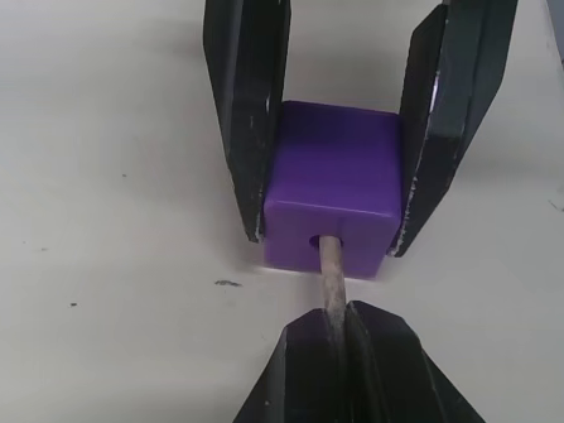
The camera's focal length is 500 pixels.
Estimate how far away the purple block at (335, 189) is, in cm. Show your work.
Actual size: about 2.6 cm
Edges: (270, 182), (401, 197)
Apparent size = sqrt((401 - 270)^2 + (197 - 182)^2) = 132 px
Depth = focal length * actual size / apparent size = 500 * 2.6 / 132 = 9.8 cm
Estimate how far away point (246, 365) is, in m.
0.110
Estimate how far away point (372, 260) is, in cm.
11.3
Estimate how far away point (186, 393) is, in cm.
10.6
